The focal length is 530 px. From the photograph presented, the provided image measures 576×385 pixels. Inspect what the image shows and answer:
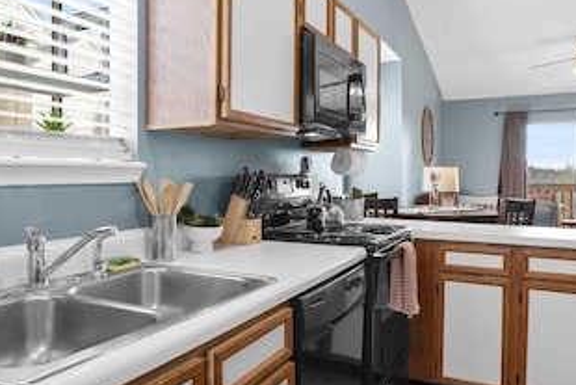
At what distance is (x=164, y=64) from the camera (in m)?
1.83

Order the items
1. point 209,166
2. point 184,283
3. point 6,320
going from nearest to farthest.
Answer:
point 6,320 → point 184,283 → point 209,166

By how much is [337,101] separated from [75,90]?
1.30 metres

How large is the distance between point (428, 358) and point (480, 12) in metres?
4.15

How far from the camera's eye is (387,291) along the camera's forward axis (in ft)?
7.62

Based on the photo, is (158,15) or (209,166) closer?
(158,15)

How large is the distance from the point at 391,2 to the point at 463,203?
131 inches

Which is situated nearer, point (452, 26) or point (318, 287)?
point (318, 287)

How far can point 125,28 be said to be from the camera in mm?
1793

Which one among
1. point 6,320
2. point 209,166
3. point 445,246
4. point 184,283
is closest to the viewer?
point 6,320

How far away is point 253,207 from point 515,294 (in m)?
1.35

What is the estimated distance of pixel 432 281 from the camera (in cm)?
281

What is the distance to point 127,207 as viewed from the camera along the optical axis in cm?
180

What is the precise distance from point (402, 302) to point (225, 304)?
1.40m

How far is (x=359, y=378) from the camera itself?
206 centimetres

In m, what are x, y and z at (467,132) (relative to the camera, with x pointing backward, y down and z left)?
(-8.20, -0.92, -2.69)

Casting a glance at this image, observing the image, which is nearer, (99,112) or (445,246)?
(99,112)

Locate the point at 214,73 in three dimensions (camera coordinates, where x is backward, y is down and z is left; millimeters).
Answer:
(-1751, -400, 249)

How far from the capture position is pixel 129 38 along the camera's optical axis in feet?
5.90

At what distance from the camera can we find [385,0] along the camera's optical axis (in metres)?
4.85

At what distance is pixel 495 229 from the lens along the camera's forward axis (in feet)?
9.62

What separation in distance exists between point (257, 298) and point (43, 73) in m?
0.92

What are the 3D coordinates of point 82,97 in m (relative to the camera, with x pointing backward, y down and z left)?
(-1.73, -0.32, 0.69)
